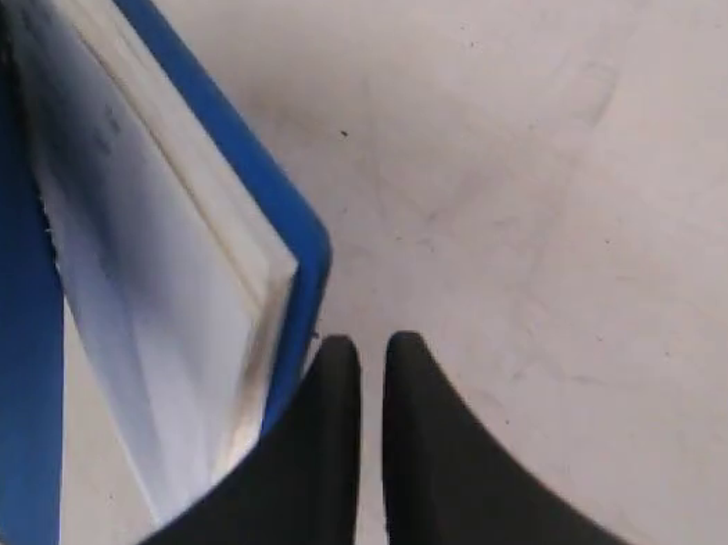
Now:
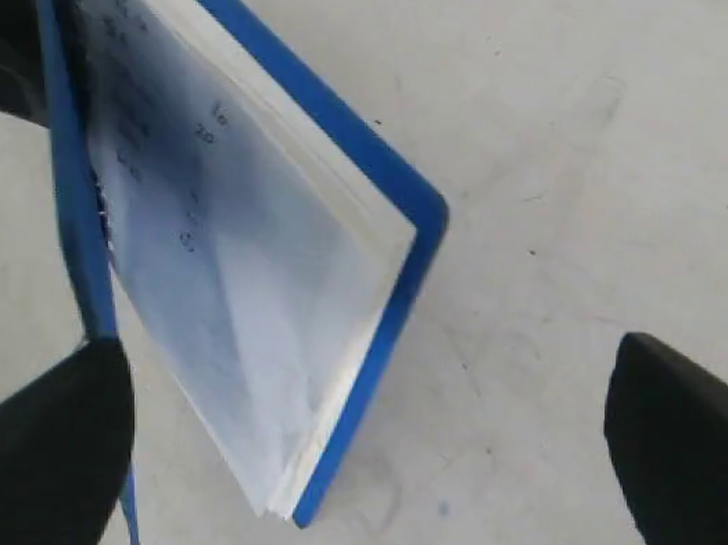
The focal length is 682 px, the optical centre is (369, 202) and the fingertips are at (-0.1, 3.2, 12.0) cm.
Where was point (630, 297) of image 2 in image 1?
[618, 348]
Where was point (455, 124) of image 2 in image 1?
[423, 132]
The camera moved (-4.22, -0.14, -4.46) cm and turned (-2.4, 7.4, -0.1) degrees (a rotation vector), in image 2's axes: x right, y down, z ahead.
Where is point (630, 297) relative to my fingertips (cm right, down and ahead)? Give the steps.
In image 1: (618, 348)
Lens distortion: small
With the camera's turn undone = (618, 348) rotated by (2.4, -7.4, 0.1) degrees = (520, 314)
Disparity in x = 520 - 630 = -110 px
Pixels from centre = 520 - 369 = 151 px
Depth = (focal length * move right - pixels from centre * move ahead) / disparity = (682 * (-4.22) - 151 * (-4.46)) / (-110) = (-2878.04 - (-673.46)) / (-110) = -2204.58 / (-110) = 20.0 cm
Right of the camera = (x - centre x) * depth / focal length = (630 - 369) * 20.0 / 682 = 7.7 cm
Down from the camera = (y - centre y) * depth / focal length = (297 - 202) * 20.0 / 682 = 2.8 cm
From the fingertips = (right, down, depth) - fingertips = (7.7, 2.8, 20.0) - (-0.1, 3.2, 12.0) = (7.8, -0.4, 8.0) cm
Is that point where the fingertips would close? no
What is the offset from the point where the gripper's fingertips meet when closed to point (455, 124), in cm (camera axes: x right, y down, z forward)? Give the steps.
In image 1: (423, 132)
Lens distortion: small
With the camera's turn undone = (423, 132) rotated by (2.4, -7.4, 0.1) degrees = (335, 103)
Disparity in x = 335 - 455 = -120 px
Pixels from centre = 335 - 369 = -34 px
Depth = (focal length * move right - pixels from centre * move ahead) / disparity = (682 * (-4.22) - (-34) * (-4.46)) / (-120) = (-2878.04 - 151.64) / (-120) = -3029.68 / (-120) = 25.2 cm
Right of the camera = (x - centre x) * depth / focal length = (455 - 369) * 25.2 / 682 = 3.2 cm
Down from the camera = (y - centre y) * depth / focal length = (124 - 202) * 25.2 / 682 = -2.9 cm
From the fingertips = (right, down, depth) - fingertips = (3.2, -2.9, 25.2) - (-0.1, 3.2, 12.0) = (3.3, -6.1, 13.2) cm
Is that point where the fingertips would close? no
